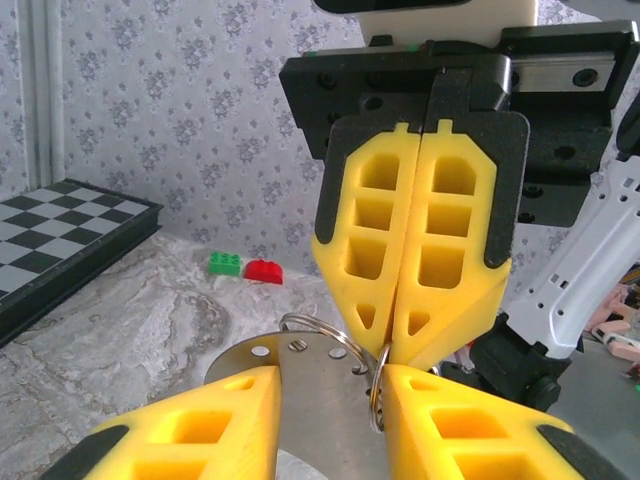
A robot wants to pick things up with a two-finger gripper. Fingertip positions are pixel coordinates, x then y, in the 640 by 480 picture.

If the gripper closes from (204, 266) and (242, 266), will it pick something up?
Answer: Yes

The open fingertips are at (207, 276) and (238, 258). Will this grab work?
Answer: Yes

